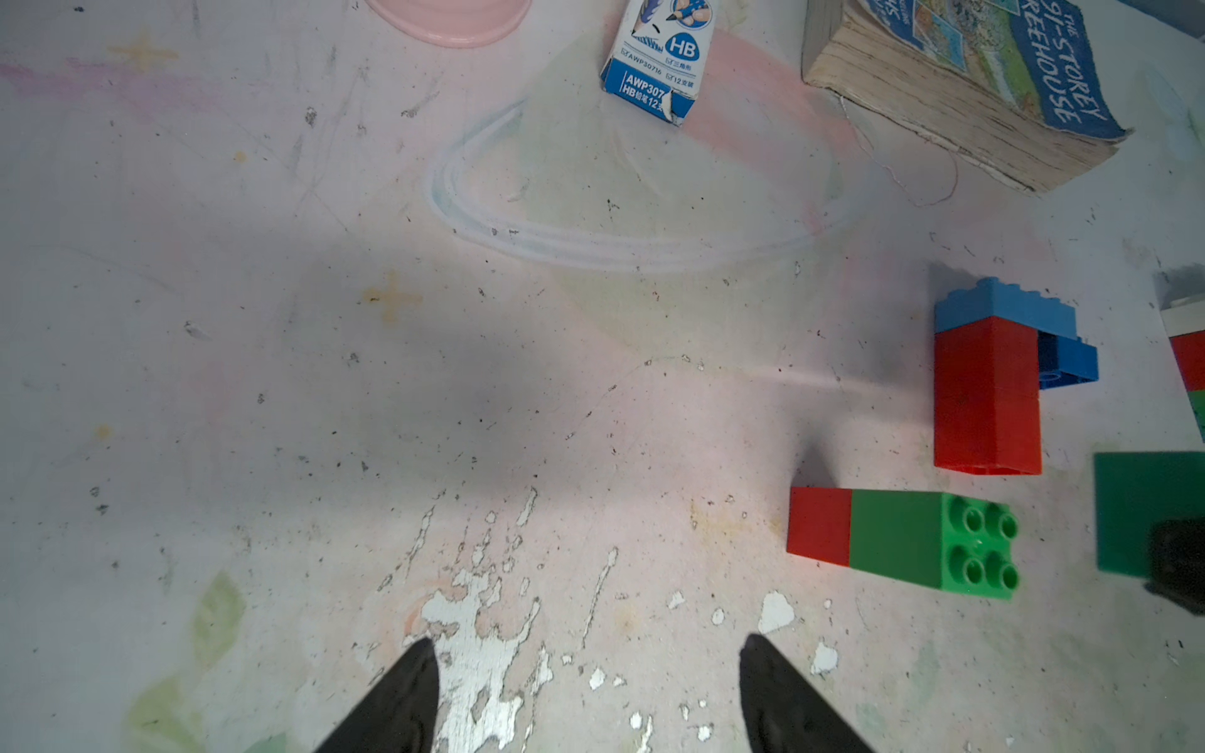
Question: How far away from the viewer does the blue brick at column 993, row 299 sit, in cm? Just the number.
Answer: 23.2

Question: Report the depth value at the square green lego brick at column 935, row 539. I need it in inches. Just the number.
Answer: 5.9

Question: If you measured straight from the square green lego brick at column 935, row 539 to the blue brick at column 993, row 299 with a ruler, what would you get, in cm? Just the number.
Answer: 16.2

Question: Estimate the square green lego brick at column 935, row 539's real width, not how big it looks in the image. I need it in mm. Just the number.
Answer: 31

